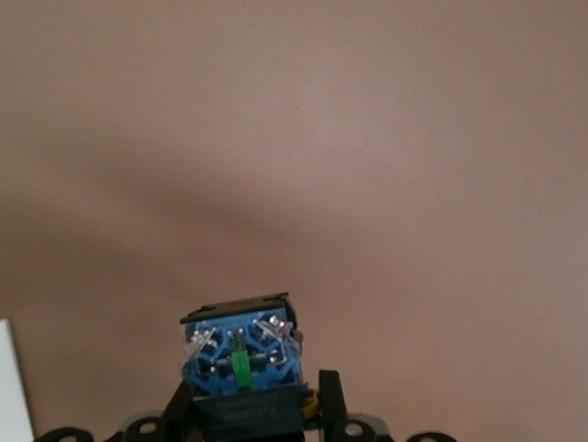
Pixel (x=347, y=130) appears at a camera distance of 0.41 m.
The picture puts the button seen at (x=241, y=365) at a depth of 0.13 m.
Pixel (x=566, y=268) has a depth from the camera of 0.45 m.
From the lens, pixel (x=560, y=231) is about 0.44 m away.
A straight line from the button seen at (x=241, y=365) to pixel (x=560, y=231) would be 0.43 m long.
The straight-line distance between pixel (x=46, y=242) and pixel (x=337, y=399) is 0.39 m.
